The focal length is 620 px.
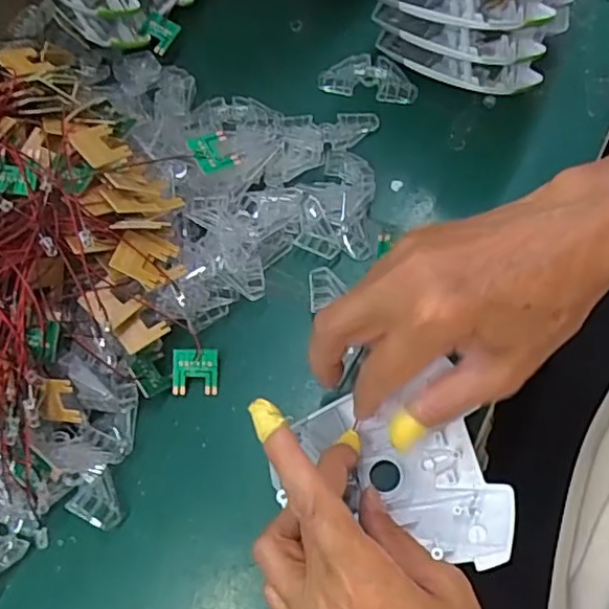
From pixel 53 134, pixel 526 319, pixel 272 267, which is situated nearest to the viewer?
pixel 526 319

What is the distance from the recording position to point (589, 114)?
0.40 meters

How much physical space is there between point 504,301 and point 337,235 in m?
0.15

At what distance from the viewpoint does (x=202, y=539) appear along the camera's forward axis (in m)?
0.32

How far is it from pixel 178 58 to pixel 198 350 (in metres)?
0.22

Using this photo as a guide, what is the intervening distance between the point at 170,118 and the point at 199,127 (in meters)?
0.02

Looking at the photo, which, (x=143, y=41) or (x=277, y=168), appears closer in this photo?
(x=277, y=168)

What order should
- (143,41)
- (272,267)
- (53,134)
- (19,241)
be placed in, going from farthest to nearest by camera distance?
(143,41), (272,267), (53,134), (19,241)

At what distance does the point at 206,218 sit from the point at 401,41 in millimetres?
174

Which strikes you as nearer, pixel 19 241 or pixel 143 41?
pixel 19 241

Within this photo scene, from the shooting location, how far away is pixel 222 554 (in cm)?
32.0

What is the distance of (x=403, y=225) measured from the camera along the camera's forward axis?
0.38 m

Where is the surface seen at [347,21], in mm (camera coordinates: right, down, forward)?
(31, -200, 442)

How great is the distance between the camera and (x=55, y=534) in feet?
1.09

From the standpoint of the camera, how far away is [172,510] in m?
0.33

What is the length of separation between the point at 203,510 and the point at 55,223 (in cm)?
16.6

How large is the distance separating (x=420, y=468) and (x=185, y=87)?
0.29 metres

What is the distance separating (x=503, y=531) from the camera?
0.958 feet

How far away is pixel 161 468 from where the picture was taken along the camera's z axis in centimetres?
34.0

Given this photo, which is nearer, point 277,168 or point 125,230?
point 125,230

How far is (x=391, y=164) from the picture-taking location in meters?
0.40

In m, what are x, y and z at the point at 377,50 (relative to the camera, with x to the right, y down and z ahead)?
(0.050, -0.173, 0.426)

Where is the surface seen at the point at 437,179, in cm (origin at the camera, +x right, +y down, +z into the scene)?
(8.4, -7.9, 39.5)
